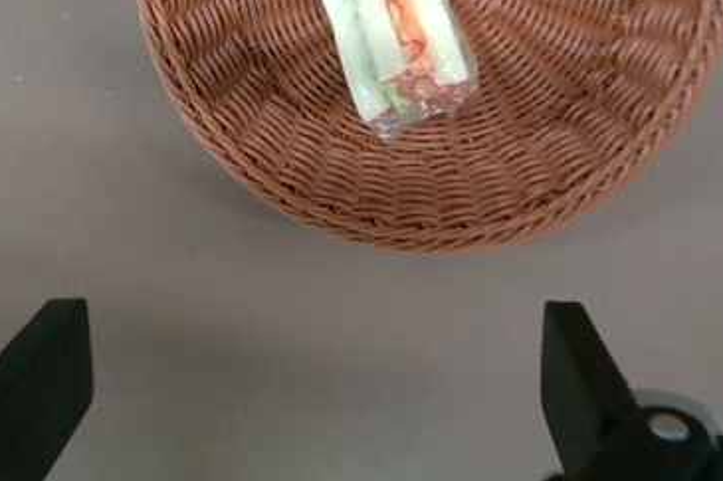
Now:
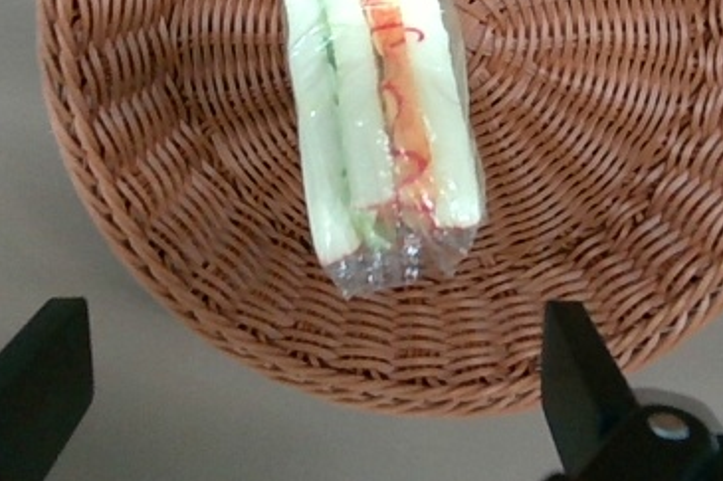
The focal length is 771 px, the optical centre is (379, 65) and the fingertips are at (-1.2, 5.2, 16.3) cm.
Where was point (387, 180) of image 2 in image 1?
[400, 60]
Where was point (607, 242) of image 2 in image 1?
[587, 103]
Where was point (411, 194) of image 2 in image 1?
[417, 66]
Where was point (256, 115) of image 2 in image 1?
[305, 52]
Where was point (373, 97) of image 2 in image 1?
[383, 10]
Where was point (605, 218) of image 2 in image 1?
[583, 86]
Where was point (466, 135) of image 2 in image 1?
[450, 23]
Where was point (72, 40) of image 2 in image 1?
[165, 14]
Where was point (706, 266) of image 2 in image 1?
[656, 104]
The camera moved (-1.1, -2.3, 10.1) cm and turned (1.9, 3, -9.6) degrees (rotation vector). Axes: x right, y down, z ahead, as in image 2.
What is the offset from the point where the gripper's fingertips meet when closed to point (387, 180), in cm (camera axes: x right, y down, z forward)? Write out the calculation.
In image 1: (400, 60)
Lens distortion: small
Corrected for the turn = (400, 60) rotated by (-1.9, -3, 9.6) degrees = (358, 86)
Shift in y = 86 - 180 = -94 px
Pixels from centre = 86 - 65 = 21 px
Depth = (focal length * move down - pixels from centre * move ahead) / shift = (771 * (-2.3) - 21 * 10.1) / (-94) = (-1773.3 - 212.1) / (-94) = -1985.4 / (-94) = 21.1 cm
Right of the camera = (x - centre x) * depth / focal length = (387 - 379) * 21.1 / 771 = 0.2 cm
Down from the camera = (y - centre y) * depth / focal length = (180 - 65) * 21.1 / 771 = 3.1 cm
Offset = (right, down, depth) - fingertips = (0.2, 3.1, 21.1) - (-1.2, 5.2, 16.3) = (1.4, -2.1, 4.8) cm
Would closing now pinch that exact spot? no
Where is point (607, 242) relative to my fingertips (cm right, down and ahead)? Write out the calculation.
In image 1: (587, 103)
Lens distortion: small
Corrected for the turn = (587, 103) rotated by (-1.9, -3, 9.6) degrees = (534, 158)
Shift in y = 158 - 242 = -84 px
Pixels from centre = 158 - 65 = 93 px
Depth = (focal length * move down - pixels from centre * move ahead) / shift = (771 * (-2.3) - 93 * 10.1) / (-84) = (-1773.3 - 939.3) / (-84) = -2712.6 / (-84) = 32.3 cm
Right of the camera = (x - centre x) * depth / focal length = (607 - 379) * 32.3 / 771 = 9.6 cm
Down from the camera = (y - centre y) * depth / focal length = (242 - 65) * 32.3 / 771 = 7.4 cm
Offset = (right, down, depth) - fingertips = (9.6, 7.4, 32.3) - (-1.2, 5.2, 16.3) = (10.8, 2.2, 16.0) cm
Would closing now pinch that exact spot? no
